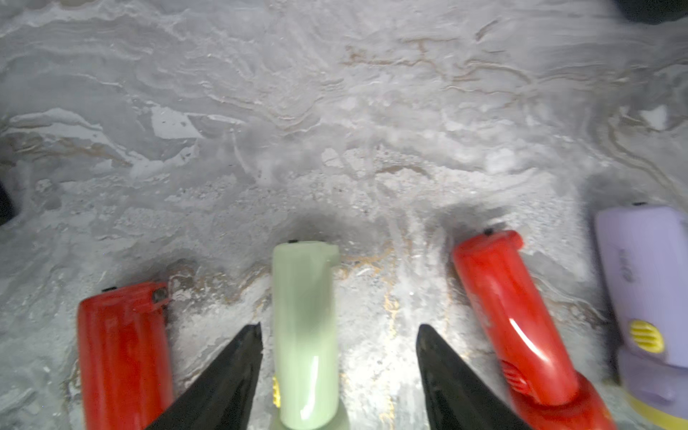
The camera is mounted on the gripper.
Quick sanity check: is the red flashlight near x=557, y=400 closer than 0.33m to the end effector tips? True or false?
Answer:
True
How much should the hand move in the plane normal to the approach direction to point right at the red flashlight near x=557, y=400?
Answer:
Right: 0.120m and down: 0.063m
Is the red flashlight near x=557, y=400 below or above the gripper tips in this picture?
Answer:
Below
